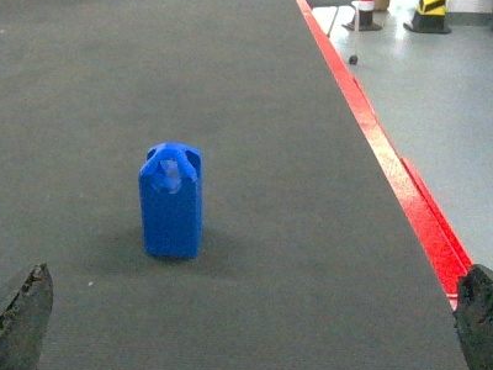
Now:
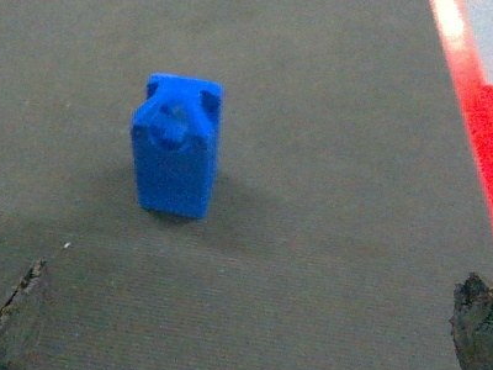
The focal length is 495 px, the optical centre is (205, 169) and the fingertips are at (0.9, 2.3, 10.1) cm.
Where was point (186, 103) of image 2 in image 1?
[177, 155]
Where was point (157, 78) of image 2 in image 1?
[154, 146]
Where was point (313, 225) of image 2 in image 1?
[283, 254]
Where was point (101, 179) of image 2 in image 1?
[113, 239]
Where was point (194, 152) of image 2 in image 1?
[186, 192]
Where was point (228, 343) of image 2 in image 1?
[227, 335]
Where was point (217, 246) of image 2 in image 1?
[209, 273]
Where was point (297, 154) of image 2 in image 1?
[264, 212]
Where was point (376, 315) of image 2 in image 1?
[342, 306]
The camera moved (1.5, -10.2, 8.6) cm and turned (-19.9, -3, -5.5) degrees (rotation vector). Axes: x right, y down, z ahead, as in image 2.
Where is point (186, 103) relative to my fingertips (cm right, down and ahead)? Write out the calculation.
In image 1: (177, 155)
Lens distortion: small
Without the rotation = (177, 155) rotated by (19.9, 3, 5.5) degrees = (212, -27)
Disparity in y = -27 - 103 = -130 px
Pixels from centre = -27 - 169 = -196 px
Depth = (focal length × move down - pixels from centre × move ahead) / disparity = (495 × (-10.2) - (-196) × 8.6) / (-130) = (-5049 - (-1685.6)) / (-130) = -3363.4 / (-130) = 25.9 cm
Right of the camera = (x - centre x) × depth / focal length = (186 - 205) × 25.9 / 495 = -1.0 cm
Down from the camera = (y - centre y) × depth / focal length = (103 - 169) × 25.9 / 495 = -3.5 cm
From the fingertips = (right, down, depth) - fingertips = (-1.0, -3.5, 25.9) - (0.9, 2.3, 10.1) = (-1.9, -5.8, 15.8) cm
Between the fingers? no
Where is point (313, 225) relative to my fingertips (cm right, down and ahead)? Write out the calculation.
In image 1: (283, 254)
Lens distortion: small
Without the rotation = (283, 254) rotated by (19.9, 3, 5.5) degrees = (310, 89)
Disparity in y = 89 - 225 = -136 px
Pixels from centre = 89 - 169 = -80 px
Depth = (focal length × move down - pixels from centre × move ahead) / disparity = (495 × (-10.2) - (-80) × 8.6) / (-136) = (-5049 - (-688)) / (-136) = -4361 / (-136) = 32.1 cm
Right of the camera = (x - centre x) × depth / focal length = (313 - 205) × 32.1 / 495 = 7.0 cm
Down from the camera = (y - centre y) × depth / focal length = (225 - 169) × 32.1 / 495 = 3.6 cm
From the fingertips = (right, down, depth) - fingertips = (7.0, 3.6, 32.1) - (0.9, 2.3, 10.1) = (6.1, 1.3, 22.0) cm
Between the fingers? no
